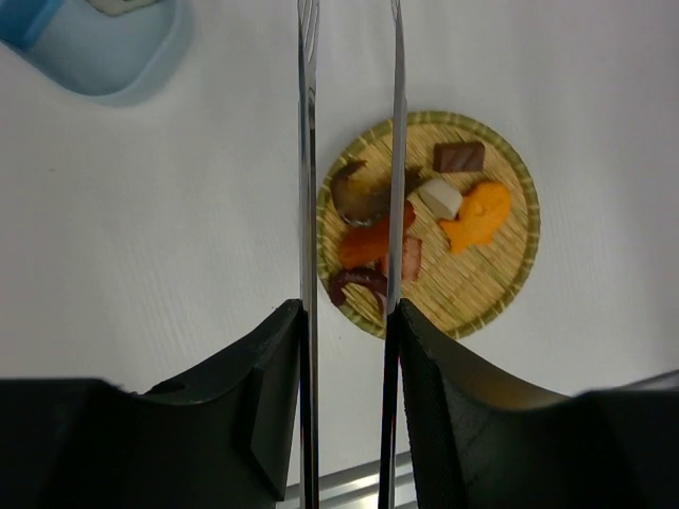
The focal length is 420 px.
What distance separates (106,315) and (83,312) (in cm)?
1.7

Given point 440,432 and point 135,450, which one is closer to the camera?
point 135,450

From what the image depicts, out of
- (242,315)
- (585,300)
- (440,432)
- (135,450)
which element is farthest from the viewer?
(585,300)

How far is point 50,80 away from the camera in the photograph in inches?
11.11

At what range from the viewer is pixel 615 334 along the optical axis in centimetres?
37.4

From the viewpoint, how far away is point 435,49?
0.311 m

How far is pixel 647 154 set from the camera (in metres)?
0.347

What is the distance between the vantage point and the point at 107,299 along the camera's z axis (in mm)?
314

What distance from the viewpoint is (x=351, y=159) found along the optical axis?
297 millimetres

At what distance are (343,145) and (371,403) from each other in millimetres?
216

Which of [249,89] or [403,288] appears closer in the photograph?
[249,89]

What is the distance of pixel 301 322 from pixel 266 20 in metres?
0.250

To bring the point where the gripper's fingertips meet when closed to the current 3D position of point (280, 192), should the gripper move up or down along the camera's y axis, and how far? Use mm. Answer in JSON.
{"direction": "up", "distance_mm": 67}

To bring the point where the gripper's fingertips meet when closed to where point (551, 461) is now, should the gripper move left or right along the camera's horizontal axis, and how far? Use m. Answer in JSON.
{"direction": "right", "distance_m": 0.019}

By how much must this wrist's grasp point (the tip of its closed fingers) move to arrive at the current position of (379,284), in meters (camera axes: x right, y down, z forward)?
(0.025, 0.003, 0.160)

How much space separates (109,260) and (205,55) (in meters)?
0.166

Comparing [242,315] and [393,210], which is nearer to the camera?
[393,210]

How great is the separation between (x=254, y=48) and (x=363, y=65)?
8.0 centimetres

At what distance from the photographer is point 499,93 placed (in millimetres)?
323

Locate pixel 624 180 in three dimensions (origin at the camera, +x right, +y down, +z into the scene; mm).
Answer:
(238, -63, 349)

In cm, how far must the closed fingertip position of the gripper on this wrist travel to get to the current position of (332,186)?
15.8

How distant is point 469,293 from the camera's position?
0.335 m

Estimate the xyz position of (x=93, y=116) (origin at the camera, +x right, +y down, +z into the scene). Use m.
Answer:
(-0.178, -0.098, 0.290)

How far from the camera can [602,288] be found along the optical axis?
36.4 cm

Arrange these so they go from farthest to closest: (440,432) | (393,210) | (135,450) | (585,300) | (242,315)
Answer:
(585,300)
(242,315)
(393,210)
(440,432)
(135,450)

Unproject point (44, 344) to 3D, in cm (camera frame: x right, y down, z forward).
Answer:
(-23.0, 6.8, 31.4)

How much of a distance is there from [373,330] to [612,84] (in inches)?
10.93
